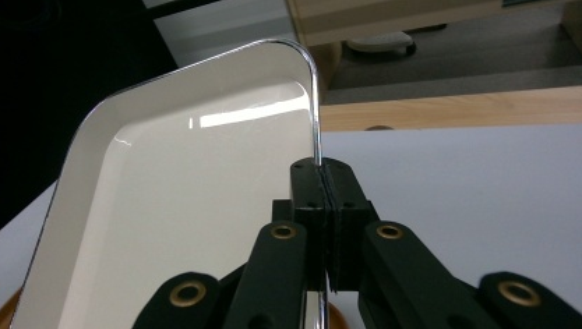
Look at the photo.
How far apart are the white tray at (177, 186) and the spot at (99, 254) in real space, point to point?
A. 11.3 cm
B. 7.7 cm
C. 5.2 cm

B

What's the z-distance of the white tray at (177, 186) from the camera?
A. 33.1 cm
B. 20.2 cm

B

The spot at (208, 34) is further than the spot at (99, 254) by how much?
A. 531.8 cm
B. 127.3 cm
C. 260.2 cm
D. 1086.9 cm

B

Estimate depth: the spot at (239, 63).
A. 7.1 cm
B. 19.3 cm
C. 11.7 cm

B

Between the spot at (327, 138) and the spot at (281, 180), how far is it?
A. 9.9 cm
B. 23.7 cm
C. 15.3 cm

B

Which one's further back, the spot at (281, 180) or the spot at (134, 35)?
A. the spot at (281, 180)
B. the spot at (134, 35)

B

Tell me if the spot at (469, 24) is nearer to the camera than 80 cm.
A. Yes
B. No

B

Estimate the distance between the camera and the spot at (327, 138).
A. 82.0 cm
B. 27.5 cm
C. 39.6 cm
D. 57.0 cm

C

